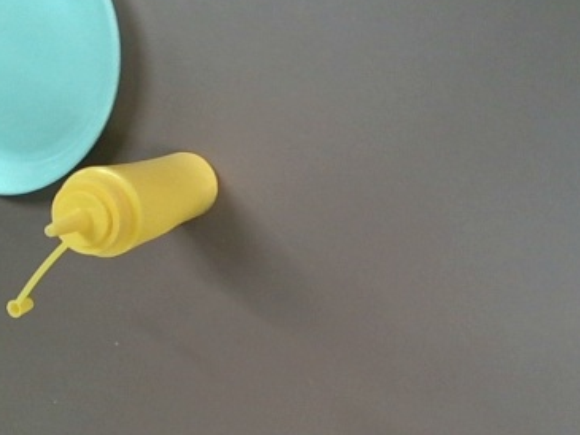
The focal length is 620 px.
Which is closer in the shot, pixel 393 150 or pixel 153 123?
pixel 393 150

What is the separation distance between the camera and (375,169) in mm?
414

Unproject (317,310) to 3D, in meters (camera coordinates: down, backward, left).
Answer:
(0.066, -0.434, -0.019)

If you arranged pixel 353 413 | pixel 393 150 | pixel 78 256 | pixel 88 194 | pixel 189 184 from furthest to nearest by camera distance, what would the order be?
pixel 78 256, pixel 353 413, pixel 393 150, pixel 189 184, pixel 88 194

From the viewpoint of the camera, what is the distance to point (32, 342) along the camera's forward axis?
49.1 centimetres

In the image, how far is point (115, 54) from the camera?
417mm

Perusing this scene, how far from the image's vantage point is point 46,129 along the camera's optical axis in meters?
0.455

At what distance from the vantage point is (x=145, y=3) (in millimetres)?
433

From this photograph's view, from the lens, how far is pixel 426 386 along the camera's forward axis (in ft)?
1.395

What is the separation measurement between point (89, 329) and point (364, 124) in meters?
0.265

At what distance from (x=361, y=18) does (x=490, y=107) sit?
0.323ft

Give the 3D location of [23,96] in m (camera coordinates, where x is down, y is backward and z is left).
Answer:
(-0.091, -0.457, 0.201)

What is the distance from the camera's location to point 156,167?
0.344 meters

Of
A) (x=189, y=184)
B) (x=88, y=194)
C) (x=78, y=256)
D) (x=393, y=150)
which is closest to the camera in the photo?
(x=88, y=194)

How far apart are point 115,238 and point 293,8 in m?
0.204

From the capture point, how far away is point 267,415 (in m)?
0.454

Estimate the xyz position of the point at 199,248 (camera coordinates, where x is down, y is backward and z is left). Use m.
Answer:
(0.023, -0.448, 0.067)

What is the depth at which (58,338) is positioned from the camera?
48.5 centimetres

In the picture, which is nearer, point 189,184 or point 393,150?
point 189,184

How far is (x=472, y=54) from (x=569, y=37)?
2.15 inches

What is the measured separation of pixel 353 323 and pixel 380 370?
0.039 meters

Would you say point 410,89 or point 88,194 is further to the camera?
point 410,89

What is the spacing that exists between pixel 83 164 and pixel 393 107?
0.230 meters
